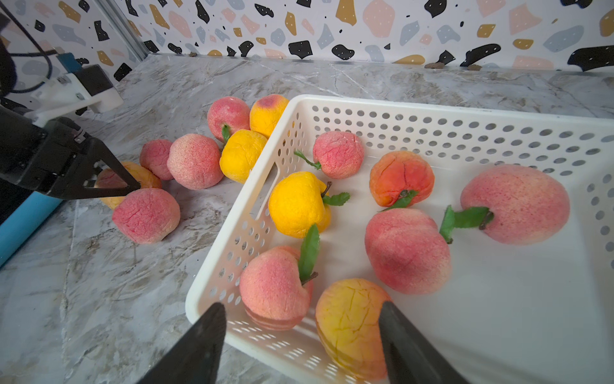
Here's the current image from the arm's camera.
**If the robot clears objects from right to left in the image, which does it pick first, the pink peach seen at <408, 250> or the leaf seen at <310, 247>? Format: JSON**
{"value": "the pink peach"}

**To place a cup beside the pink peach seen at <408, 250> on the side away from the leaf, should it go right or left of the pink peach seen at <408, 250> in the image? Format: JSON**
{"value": "right"}

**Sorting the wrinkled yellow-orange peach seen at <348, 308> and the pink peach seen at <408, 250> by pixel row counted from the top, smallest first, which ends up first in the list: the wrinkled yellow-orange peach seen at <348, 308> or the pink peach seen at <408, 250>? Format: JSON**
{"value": "the pink peach"}

